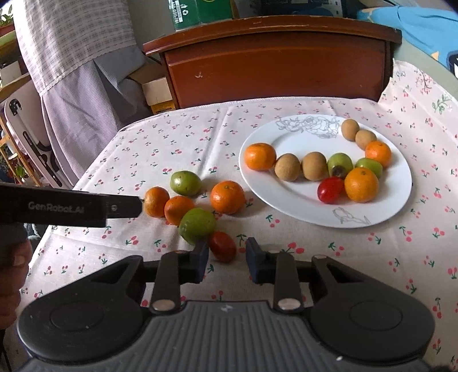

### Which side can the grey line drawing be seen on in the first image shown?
right

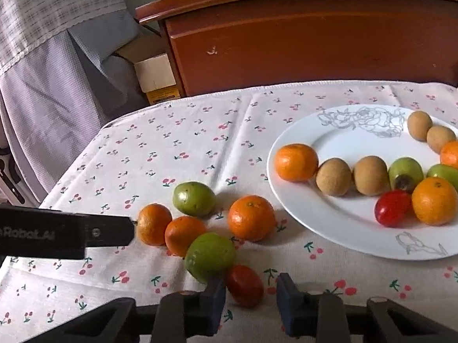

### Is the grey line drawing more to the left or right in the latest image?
right

